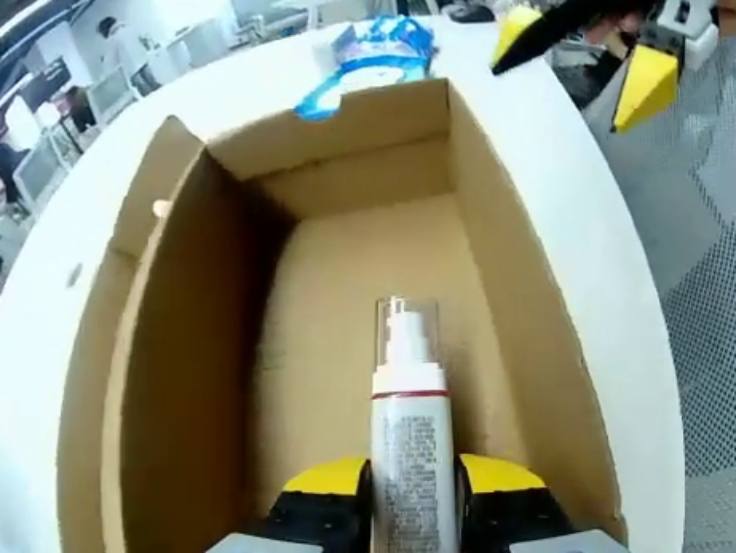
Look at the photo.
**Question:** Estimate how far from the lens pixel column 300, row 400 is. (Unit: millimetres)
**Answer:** 173mm, roughly.

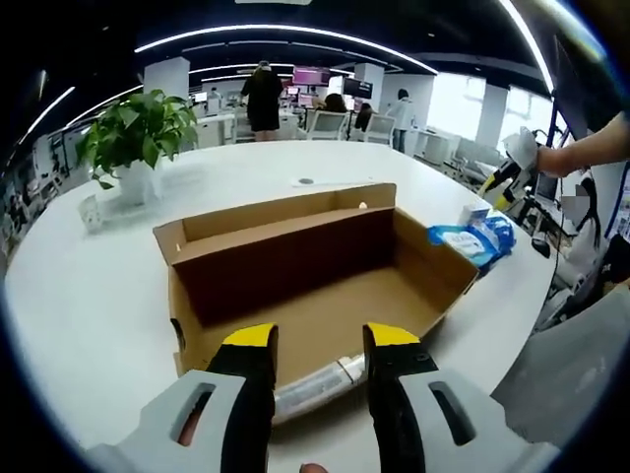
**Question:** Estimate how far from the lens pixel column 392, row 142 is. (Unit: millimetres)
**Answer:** 3248mm, roughly.

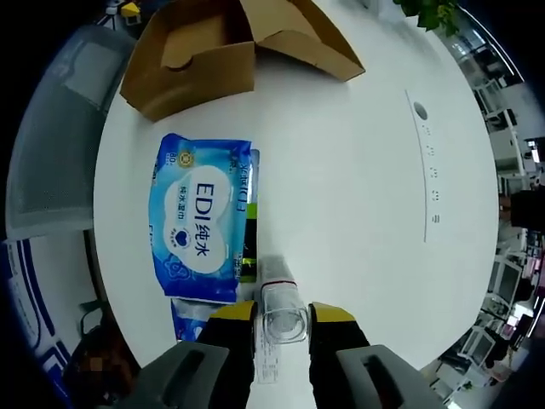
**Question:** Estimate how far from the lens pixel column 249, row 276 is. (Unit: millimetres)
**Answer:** 208mm, roughly.

